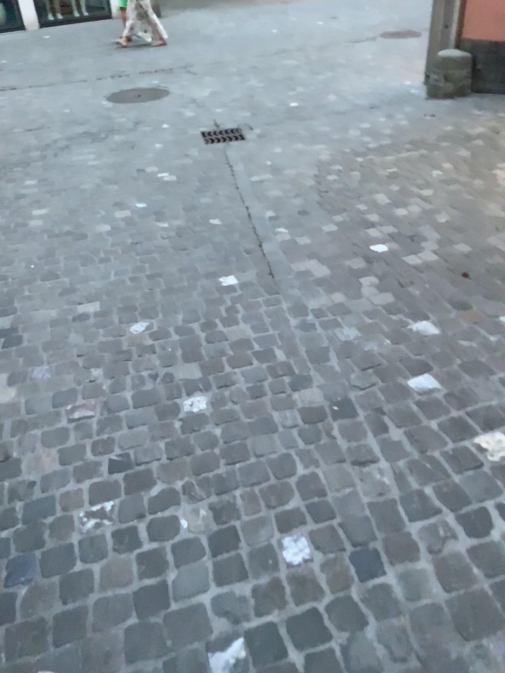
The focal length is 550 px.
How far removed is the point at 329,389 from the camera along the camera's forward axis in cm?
206

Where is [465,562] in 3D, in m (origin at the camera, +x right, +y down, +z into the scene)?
(0.55, 0.60, 1.43)

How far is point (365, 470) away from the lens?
67.4 inches

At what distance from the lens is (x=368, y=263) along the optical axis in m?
2.86

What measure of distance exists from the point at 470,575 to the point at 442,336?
1065mm

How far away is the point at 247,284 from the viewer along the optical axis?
9.09ft

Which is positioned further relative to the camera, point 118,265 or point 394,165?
point 394,165

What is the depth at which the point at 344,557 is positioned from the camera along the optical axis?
147 cm

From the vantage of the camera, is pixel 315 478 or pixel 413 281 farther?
pixel 413 281

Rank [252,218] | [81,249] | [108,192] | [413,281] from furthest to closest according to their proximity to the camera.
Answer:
[108,192] > [252,218] > [81,249] > [413,281]

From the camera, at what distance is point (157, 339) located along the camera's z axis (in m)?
2.39

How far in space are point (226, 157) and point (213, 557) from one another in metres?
3.73

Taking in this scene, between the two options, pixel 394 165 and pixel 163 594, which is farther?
pixel 394 165

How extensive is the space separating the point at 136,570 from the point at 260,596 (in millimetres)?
337

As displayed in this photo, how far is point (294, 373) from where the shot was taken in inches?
84.5

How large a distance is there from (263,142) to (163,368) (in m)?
3.30

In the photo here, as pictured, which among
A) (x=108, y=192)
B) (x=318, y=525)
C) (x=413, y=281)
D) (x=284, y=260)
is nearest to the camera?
(x=318, y=525)

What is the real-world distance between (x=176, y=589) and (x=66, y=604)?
0.91ft

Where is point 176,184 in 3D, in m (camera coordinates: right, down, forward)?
(-0.56, -1.08, 4.14)

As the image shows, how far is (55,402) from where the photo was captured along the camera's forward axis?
2.07 m

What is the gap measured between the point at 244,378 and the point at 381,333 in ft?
2.04

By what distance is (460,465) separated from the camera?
1.69m

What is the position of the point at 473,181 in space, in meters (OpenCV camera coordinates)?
(1.48, -0.98, 3.69)
